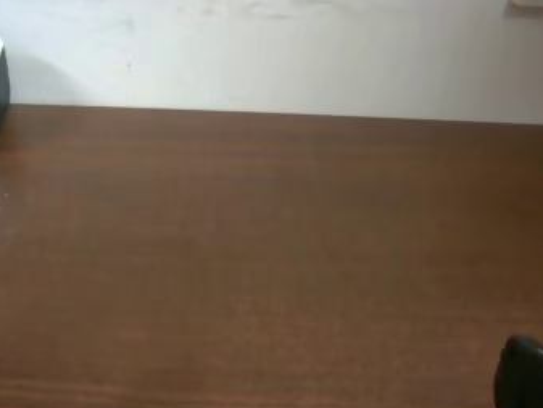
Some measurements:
Q: What depth does the camera see pixel (126, 329) at (mm)? A rough figure will do. Number only.
A: 323
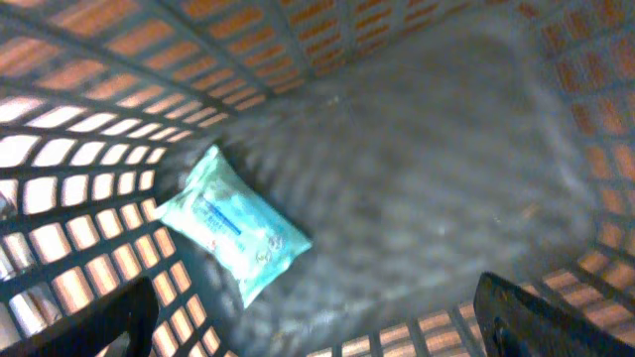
Q: What depth does the camera see pixel (503, 129) at (mm)? A rough figure will do. Number only.
A: 278
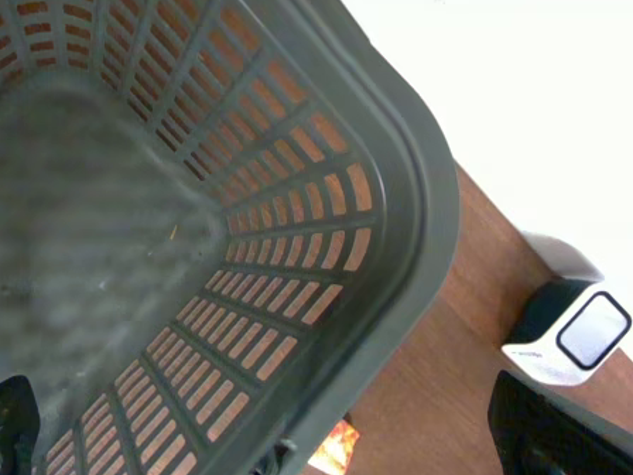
Q: What depth does the camera see pixel (546, 71) at (mm)? A rough figure will do. Number only.
A: 446
